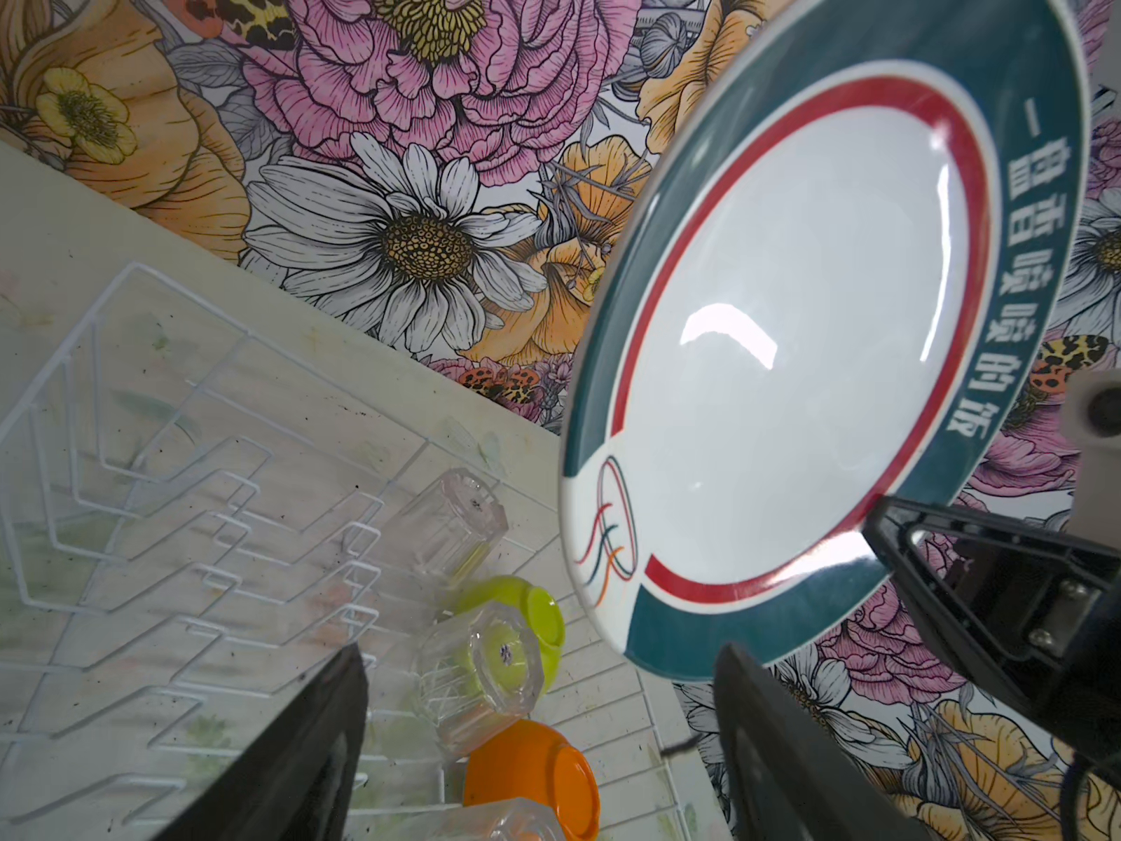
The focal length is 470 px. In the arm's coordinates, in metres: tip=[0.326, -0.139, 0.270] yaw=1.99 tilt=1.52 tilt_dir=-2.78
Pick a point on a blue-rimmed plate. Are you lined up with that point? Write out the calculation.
Blue-rimmed plate: at (824, 308)
Spot straight below the gripper: below the picture
Offset right in the picture ~ 0.026 m
Offset up in the picture ~ 0.084 m
Picture right, in the arm's axes = (cos(yaw), sin(yaw)) = (cos(1.99), sin(1.99)) = (-0.407, 0.913)
Picture up, in the arm's axes = (-sin(yaw), cos(yaw)) = (-0.913, -0.407)
Move = offset right * picture right + offset up * picture up = 0.026 * (-0.407, 0.913) + 0.084 * (-0.913, -0.407) = (-0.087, -0.010) m
Goal = tip + move = (0.326, -0.139) + (-0.087, -0.010) = (0.239, -0.149) m
Distance to move = sqrt((-0.087)**2 + (-0.010)**2) = 0.088 m
Lined up (within 0.02 m)? 0.088 >= 0.02, so no
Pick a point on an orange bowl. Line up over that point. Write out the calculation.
Orange bowl: at (525, 763)
Spot straight below the gripper: below the picture
Offset right in the picture ~ 0.209 m
Offset up in the picture ~ 0.111 m
Picture right, in the arm's axes = (cos(yaw), sin(yaw)) = (cos(1.99), sin(1.99)) = (-0.407, 0.913)
Picture up, in the arm's axes = (-sin(yaw), cos(yaw)) = (-0.913, -0.407)
Move = offset right * picture right + offset up * picture up = 0.209 * (-0.407, 0.913) + 0.111 * (-0.913, -0.407) = (-0.186, 0.146) m
Goal = tip + move = (0.326, -0.139) + (-0.186, 0.146) = (0.140, 0.007) m
Distance to move = sqrt((-0.186)**2 + 0.146**2) = 0.236 m
Lined up already (within 0.02 m)? 0.236 >= 0.02, so no
